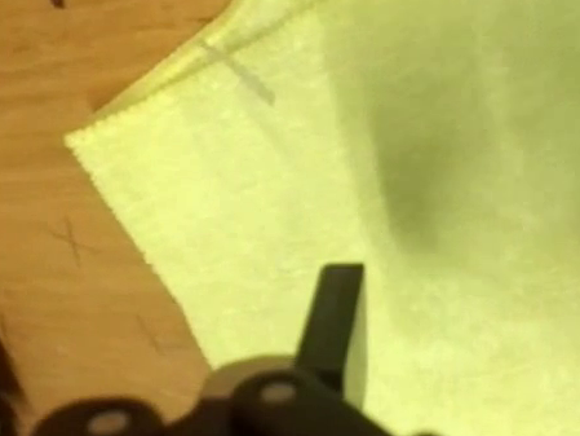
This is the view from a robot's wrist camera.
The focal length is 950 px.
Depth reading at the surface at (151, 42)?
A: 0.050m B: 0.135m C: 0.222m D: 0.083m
C

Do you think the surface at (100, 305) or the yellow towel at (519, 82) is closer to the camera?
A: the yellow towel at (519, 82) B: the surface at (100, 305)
A

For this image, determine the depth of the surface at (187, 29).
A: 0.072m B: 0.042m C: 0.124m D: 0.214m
D

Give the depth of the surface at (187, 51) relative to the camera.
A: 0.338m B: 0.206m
B

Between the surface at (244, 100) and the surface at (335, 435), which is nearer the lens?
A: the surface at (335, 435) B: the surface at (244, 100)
A

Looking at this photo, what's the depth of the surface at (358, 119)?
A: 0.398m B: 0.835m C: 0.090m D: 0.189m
D

